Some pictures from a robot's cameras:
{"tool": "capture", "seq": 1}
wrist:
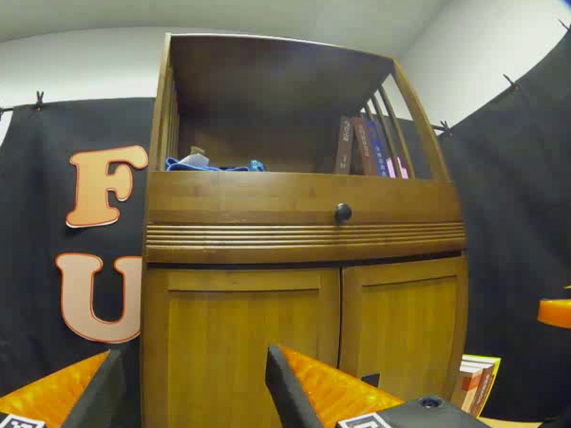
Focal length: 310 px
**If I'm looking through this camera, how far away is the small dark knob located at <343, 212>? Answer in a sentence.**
The z-distance from the camera to the small dark knob located at <343, 212> is 17.2 inches.

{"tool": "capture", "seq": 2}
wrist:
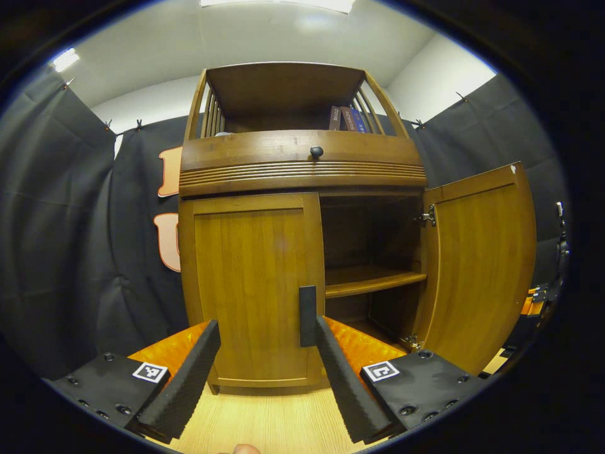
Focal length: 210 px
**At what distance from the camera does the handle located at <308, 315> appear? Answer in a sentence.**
The camera sees the handle located at <308, 315> at a depth of 12.5 inches.

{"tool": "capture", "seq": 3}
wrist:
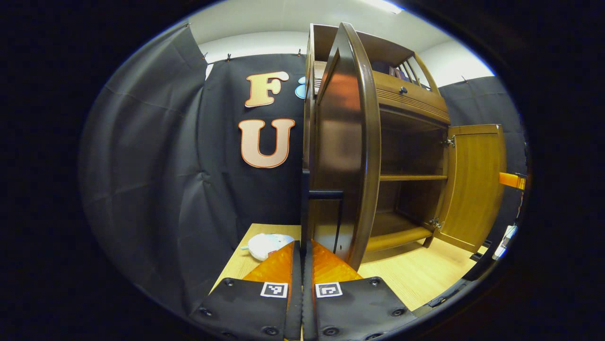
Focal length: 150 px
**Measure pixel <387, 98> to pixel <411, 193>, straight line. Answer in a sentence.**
In the real scene, pixel <387, 98> and pixel <411, 193> are separated by 23.2 inches, point to point.

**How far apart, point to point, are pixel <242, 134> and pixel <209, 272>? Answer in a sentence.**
Measured in 3D, the distance from pixel <242, 134> to pixel <209, 272> is 40.9 inches.

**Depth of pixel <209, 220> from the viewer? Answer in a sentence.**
The range from the camera to pixel <209, 220> is 30.6 inches.

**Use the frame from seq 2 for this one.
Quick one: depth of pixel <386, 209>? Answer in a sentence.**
From the lens, pixel <386, 209> is about 23.8 inches away.

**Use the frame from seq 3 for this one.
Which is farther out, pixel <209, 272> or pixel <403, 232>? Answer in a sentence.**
Between pixel <209, 272> and pixel <403, 232>, the more distant from the lens is pixel <209, 272>.

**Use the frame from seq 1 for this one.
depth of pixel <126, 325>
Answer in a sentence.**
The distance between the camera and pixel <126, 325> comes out to 29.8 inches.

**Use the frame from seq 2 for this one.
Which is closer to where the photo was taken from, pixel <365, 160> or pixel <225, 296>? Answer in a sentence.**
Of the two, pixel <365, 160> and pixel <225, 296>, the one nearest the camera is pixel <225, 296>.

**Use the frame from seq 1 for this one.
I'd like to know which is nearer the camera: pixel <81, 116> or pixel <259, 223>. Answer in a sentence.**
Checking pixel <81, 116> against pixel <259, 223>, the one with less depth is pixel <259, 223>.

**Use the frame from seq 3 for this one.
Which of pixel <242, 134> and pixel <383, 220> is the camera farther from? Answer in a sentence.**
Of pixel <242, 134> and pixel <383, 220>, the more distant from the viewpoint is pixel <242, 134>.

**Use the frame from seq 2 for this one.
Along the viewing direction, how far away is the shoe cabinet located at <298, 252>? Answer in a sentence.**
Relative to the camera, the shoe cabinet located at <298, 252> sits at a depth of 13.7 inches.

